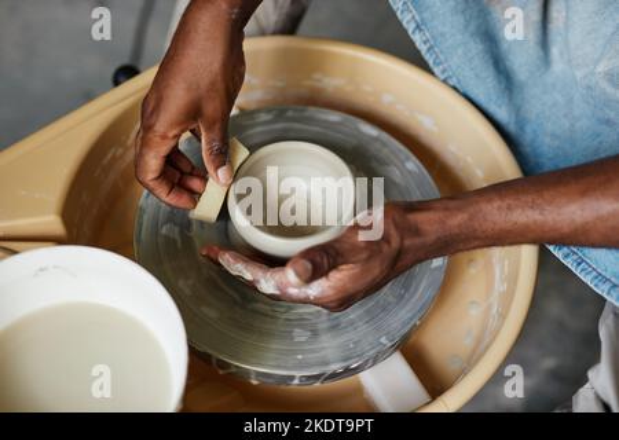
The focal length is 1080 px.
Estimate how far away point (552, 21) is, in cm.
108.4
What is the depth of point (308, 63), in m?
1.138
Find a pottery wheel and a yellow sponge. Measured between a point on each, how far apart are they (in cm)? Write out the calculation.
Pottery wheel: pixel (273, 322), depth ≈ 100.4 cm
Yellow sponge: pixel (216, 190), depth ≈ 100.6 cm
Gap in the image plane ≈ 13.4 cm
Depth gap = 100.6 - 100.4 = 0.2 cm
Straight-line distance = √(gap in the image plane² + depth gap²) = √(13.4² + 0.2²) = 13.4 cm
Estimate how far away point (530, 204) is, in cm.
94.2
